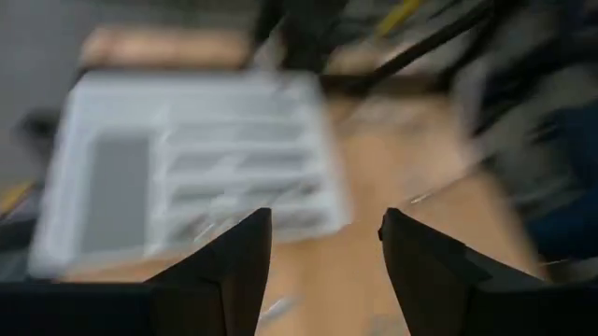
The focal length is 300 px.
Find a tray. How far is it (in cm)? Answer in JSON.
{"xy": [187, 168], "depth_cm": 46.2}
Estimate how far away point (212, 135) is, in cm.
50.1
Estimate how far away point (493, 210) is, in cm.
56.5
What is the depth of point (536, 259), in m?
0.529
